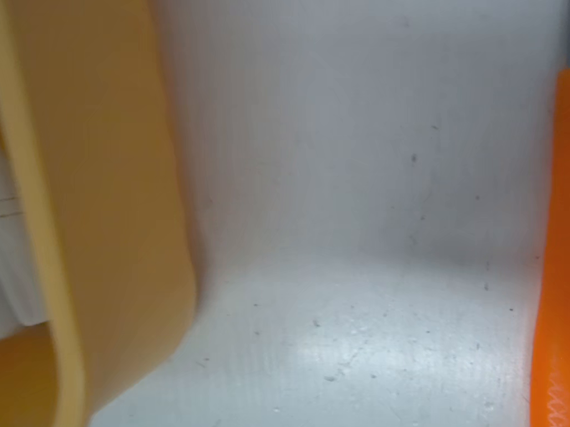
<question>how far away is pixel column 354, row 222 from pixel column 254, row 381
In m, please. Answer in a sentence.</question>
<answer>I get 0.084 metres.</answer>
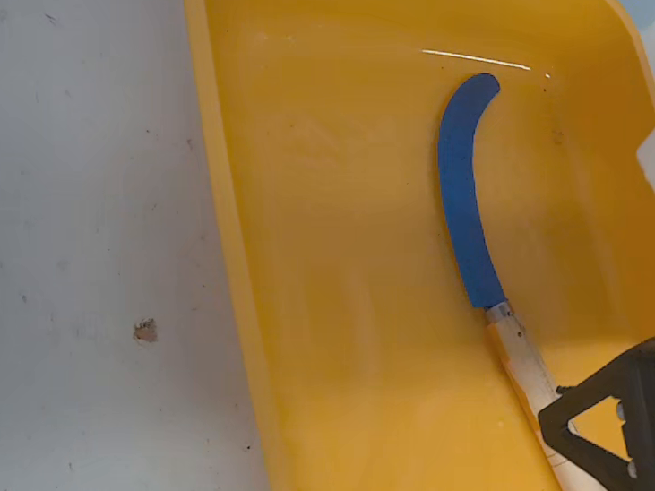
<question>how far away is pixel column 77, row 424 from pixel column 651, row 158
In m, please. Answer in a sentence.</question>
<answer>I get 0.267 metres.</answer>
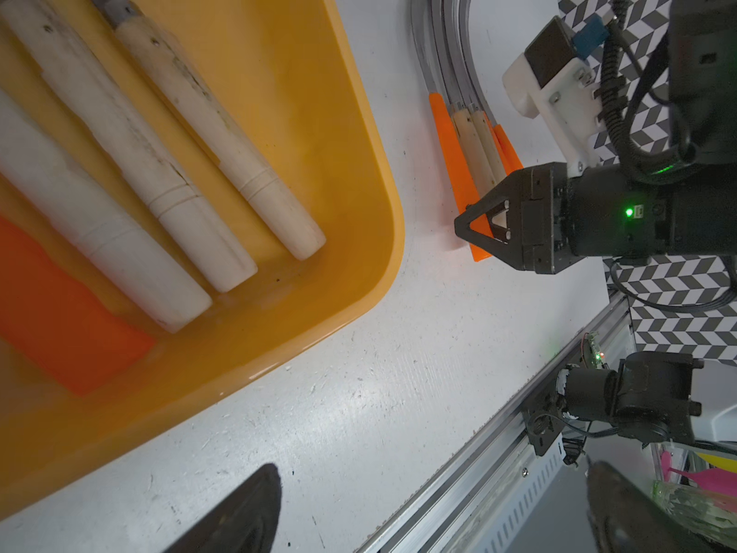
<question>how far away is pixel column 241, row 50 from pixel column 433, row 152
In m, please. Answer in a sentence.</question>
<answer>I get 0.173 metres.</answer>
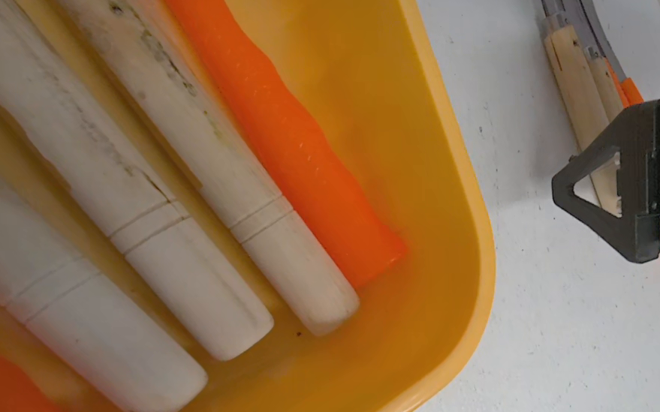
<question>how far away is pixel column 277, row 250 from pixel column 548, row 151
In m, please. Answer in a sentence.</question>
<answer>I get 0.200 metres.</answer>
